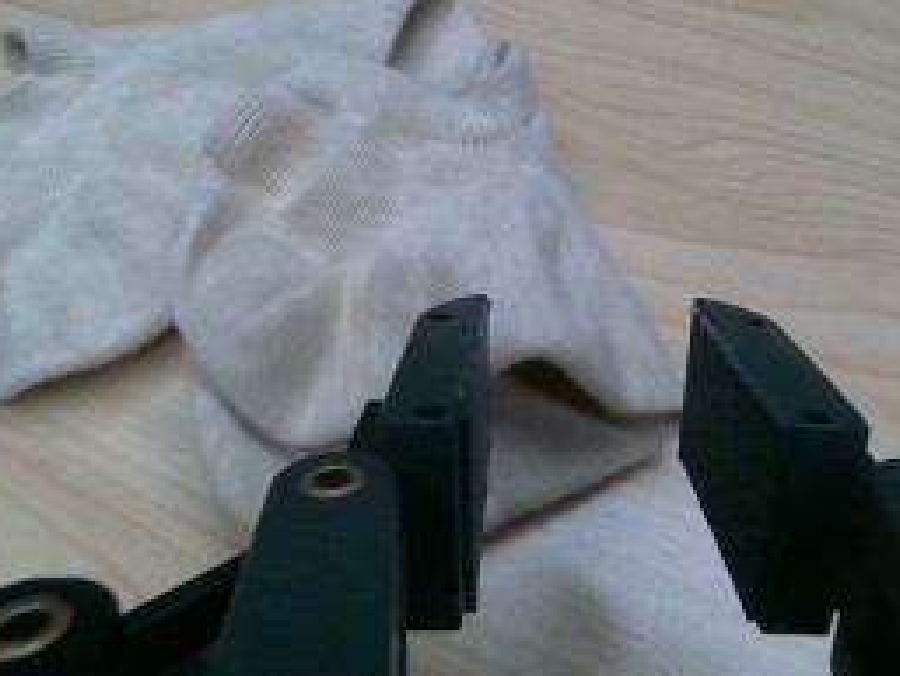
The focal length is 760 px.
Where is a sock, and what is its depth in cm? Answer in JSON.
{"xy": [386, 204], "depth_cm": 15.5}
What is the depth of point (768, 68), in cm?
22.1
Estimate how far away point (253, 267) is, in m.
0.142
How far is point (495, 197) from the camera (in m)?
0.160
